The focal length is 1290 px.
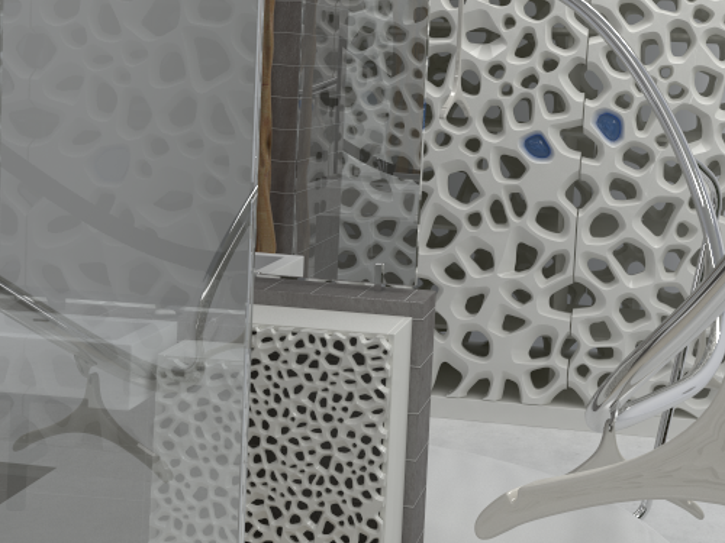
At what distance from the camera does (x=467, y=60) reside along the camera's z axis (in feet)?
19.0

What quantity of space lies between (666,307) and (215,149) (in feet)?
14.0

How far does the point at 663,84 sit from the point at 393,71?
2368mm

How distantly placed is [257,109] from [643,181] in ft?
12.9

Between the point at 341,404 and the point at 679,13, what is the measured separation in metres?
3.00

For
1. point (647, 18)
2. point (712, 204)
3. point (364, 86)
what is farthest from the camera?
point (647, 18)

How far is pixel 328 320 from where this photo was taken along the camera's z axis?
3.48 m

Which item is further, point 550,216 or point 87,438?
point 550,216

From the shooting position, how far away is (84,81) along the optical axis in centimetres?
142

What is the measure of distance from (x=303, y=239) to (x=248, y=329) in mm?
1689

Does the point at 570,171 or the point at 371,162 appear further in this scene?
the point at 570,171

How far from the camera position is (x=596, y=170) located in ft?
18.8

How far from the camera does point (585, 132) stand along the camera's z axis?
226 inches

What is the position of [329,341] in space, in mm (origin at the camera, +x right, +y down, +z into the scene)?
(-82, 178, 3357)

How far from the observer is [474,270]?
19.5 ft

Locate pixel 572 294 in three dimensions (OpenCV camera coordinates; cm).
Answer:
(115, 13, 702)

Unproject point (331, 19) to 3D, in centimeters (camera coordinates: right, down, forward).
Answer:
(-9, -71, 362)

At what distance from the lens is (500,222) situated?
6.35m

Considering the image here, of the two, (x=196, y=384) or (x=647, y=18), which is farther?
(x=647, y=18)

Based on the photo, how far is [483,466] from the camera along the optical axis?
488 cm

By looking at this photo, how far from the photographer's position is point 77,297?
1.46 metres

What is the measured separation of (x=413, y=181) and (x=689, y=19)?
96.3 inches

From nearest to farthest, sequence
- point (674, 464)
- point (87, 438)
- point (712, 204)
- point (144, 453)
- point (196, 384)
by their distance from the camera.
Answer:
1. point (674, 464)
2. point (87, 438)
3. point (144, 453)
4. point (196, 384)
5. point (712, 204)
